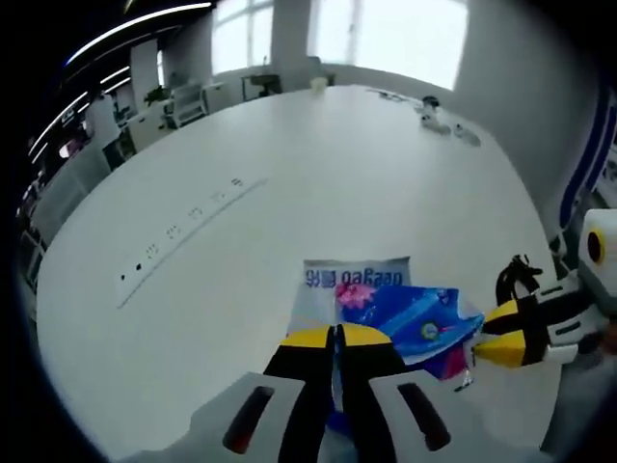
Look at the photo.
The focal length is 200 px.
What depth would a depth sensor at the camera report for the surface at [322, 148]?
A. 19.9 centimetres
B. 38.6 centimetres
B
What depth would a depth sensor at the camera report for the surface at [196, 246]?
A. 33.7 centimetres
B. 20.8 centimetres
B
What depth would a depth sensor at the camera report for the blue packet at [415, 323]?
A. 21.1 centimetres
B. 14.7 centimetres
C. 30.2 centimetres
B
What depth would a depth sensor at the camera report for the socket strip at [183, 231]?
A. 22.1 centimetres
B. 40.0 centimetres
A
